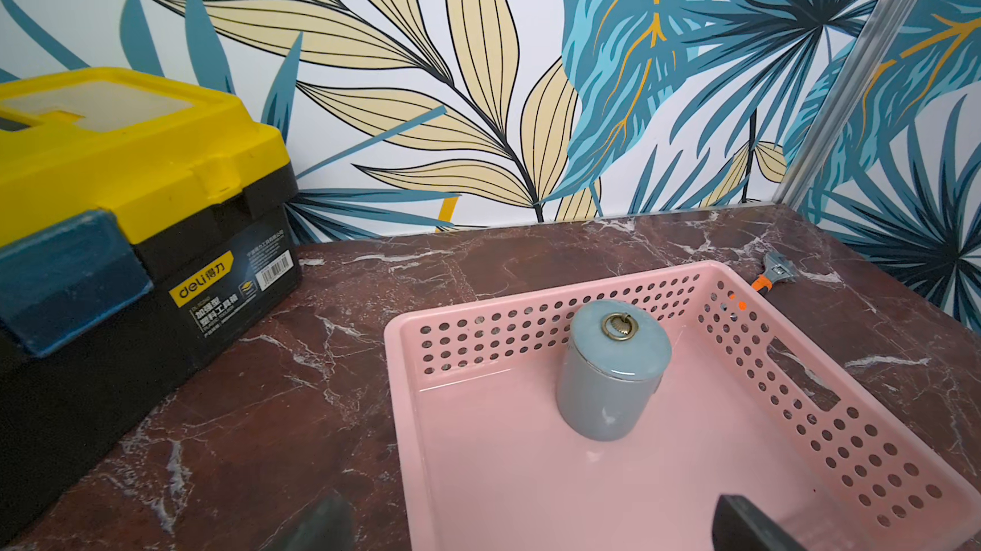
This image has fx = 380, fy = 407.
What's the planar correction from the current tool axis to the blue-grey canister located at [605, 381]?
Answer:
It's 5.5 centimetres right and 9.1 centimetres down in the gripper's frame.
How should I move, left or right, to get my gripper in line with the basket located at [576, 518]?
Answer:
Right!
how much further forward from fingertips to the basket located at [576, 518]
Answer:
12.0 centimetres or so.
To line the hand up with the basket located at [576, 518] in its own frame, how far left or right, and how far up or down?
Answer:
To line the gripper up with the basket located at [576, 518] in its own frame, it should move 3.4 centimetres right and 17.6 centimetres down.
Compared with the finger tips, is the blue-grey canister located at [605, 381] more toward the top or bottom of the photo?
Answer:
The blue-grey canister located at [605, 381] is closer to the top edge than the finger tips.
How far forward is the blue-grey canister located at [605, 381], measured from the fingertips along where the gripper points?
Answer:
Close to 16.1 centimetres.
